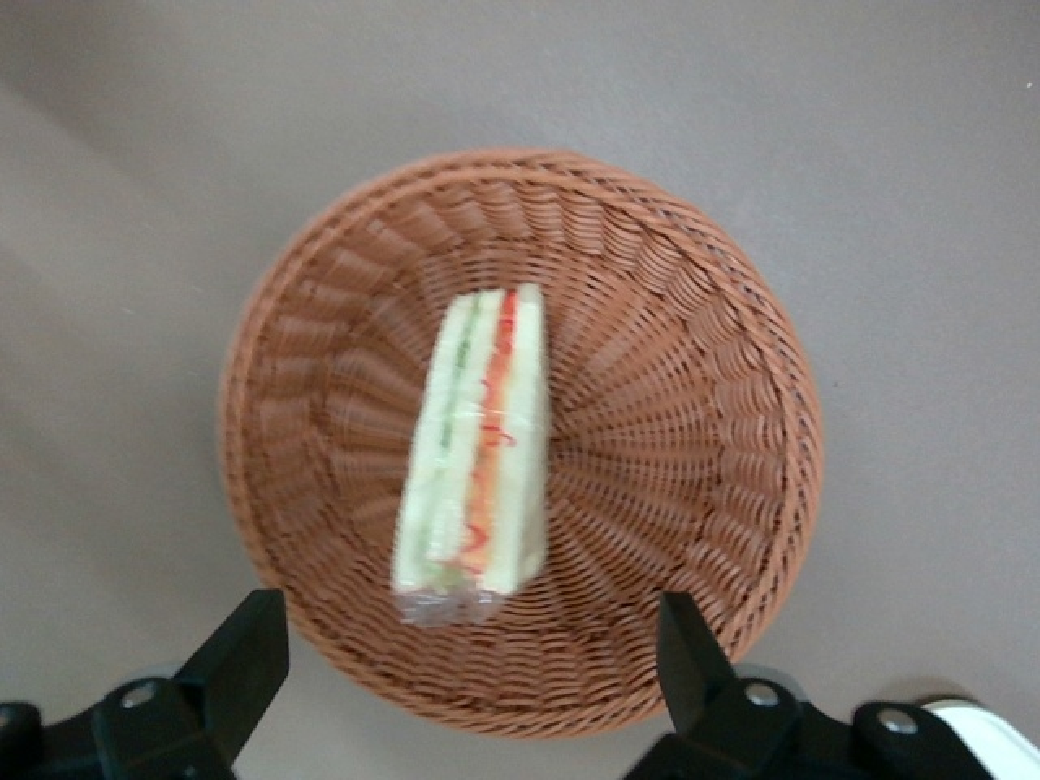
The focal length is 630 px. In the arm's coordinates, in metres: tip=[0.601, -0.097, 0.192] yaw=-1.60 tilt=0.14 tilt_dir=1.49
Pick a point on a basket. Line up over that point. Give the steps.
Basket: pixel (683, 390)
Spot straight below the gripper: (524, 494)
Offset right in the image ≈ 0.070 m
Offset up in the image ≈ 0.029 m
Image right, in the arm's axes = (cos(yaw), sin(yaw)) = (cos(-1.60), sin(-1.60)) = (-0.029, -1.000)
Image up, in the arm's axes = (-sin(yaw), cos(yaw)) = (1.000, -0.029)
Move = offset right × image right + offset up × image up = 0.070 × (-0.029, -1.000) + 0.029 × (1.000, -0.029) = (0.027, -0.071) m
Target = tip + move = (0.601, -0.097) + (0.027, -0.071) = (0.628, -0.168) m
Distance to move = √(0.027² + (-0.071)²) = 0.076 m
Lined up to begin with (within 0.02 m)? 0.076 ≥ 0.02, so no
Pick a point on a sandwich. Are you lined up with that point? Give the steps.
Sandwich: pixel (480, 447)
Spot straight below the gripper: (524, 494)
Offset right in the image ≈ -0.019 m
Offset up in the image ≈ 0.017 m
Image right, in the arm's axes = (cos(yaw), sin(yaw)) = (cos(-1.60), sin(-1.60)) = (-0.029, -1.000)
Image up, in the arm's axes = (-sin(yaw), cos(yaw)) = (1.000, -0.029)
Move = offset right × image right + offset up × image up = -0.019 × (-0.029, -1.000) + 0.017 × (1.000, -0.029) = (0.018, 0.019) m
Target = tip + move = (0.601, -0.097) + (0.018, 0.019) = (0.619, -0.078) m
Distance to move = √(0.018² + 0.019²) = 0.026 m
Lined up (within 0.02 m)? 0.026 ≥ 0.02, so no
